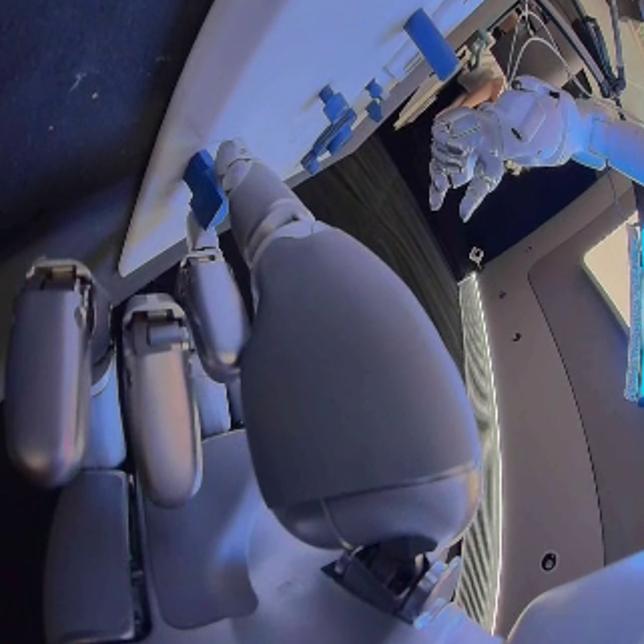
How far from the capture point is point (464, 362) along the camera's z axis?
2191 millimetres

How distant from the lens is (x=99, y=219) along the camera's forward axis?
8.7 cm

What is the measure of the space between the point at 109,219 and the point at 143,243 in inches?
1.93

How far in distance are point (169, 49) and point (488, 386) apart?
7.625 feet

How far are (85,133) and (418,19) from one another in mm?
176

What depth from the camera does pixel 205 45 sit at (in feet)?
0.19

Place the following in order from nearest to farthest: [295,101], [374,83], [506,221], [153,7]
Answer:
1. [153,7]
2. [295,101]
3. [374,83]
4. [506,221]

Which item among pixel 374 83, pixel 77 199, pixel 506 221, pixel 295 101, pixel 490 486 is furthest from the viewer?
pixel 506 221

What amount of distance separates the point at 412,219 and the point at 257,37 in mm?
2469

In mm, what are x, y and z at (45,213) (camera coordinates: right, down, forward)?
(-91, -25, 55)

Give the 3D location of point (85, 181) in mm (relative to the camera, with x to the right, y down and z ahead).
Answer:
(-81, -37, 63)

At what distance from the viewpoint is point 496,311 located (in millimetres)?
2401

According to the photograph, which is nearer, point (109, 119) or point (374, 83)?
point (109, 119)

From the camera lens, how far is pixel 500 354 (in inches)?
79.95

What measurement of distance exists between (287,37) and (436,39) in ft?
0.38

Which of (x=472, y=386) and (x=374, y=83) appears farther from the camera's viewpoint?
(x=472, y=386)

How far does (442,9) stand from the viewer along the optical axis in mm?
164

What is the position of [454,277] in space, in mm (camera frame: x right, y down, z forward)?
(1519, -355, 2916)

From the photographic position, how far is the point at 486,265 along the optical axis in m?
3.03

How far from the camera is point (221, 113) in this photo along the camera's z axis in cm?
7.2

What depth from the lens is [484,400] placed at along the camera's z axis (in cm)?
183.8

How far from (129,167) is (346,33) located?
0.329 feet

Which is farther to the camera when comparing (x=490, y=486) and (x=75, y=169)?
(x=490, y=486)
